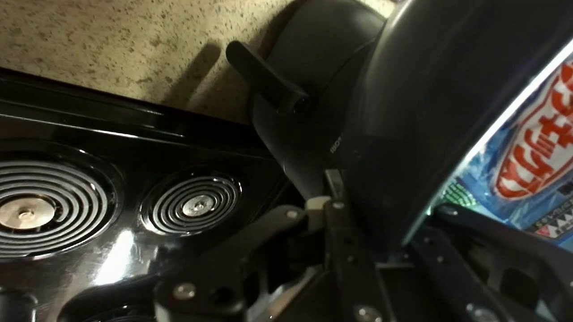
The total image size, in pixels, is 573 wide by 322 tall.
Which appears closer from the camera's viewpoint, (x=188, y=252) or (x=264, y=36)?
(x=264, y=36)

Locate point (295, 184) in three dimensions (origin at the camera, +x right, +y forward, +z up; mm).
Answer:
(10, 452, -31)

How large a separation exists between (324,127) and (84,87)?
0.314 metres

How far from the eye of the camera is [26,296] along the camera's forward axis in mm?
572

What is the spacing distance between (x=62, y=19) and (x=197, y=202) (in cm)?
32.6

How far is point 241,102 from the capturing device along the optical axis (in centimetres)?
55.2

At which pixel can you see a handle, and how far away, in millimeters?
(264,76), 404 millimeters

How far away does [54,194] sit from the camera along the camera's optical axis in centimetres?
43.4

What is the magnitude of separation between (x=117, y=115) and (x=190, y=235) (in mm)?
290

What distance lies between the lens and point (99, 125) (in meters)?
0.410

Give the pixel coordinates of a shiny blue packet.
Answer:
(532, 152)

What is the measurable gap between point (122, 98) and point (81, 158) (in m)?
0.098

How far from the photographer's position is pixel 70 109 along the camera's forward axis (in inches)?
15.57

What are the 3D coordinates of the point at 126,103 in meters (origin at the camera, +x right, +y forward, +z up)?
(-0.226, 0.459, 0.082)

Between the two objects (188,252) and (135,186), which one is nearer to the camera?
(135,186)

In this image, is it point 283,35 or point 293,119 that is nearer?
point 293,119

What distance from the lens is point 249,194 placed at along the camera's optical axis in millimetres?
637

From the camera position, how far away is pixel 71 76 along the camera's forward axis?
1.338 feet

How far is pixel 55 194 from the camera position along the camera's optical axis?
434mm
